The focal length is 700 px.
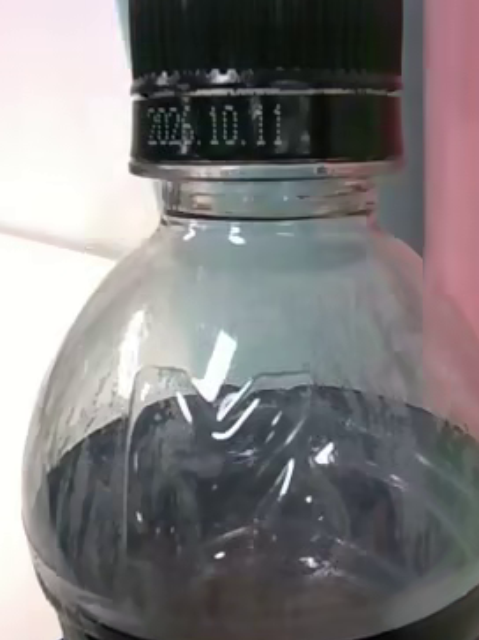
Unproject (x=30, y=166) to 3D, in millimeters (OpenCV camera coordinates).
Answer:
(-192, -139, 670)

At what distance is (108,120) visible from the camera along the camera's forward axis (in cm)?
57.7

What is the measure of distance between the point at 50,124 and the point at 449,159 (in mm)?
511

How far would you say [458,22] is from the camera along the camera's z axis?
0.161 m

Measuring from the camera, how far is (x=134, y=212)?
0.602m

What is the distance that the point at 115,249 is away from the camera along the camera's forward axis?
0.641 meters

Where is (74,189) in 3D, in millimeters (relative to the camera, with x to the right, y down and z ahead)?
(-145, -114, 642)

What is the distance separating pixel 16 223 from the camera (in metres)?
0.725

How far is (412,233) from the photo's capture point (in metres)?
0.269

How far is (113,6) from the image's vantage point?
20.59 inches

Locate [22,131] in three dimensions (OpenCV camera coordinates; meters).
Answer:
(-0.194, -0.167, 0.656)

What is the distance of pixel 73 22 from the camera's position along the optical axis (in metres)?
0.557

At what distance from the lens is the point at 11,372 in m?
0.459
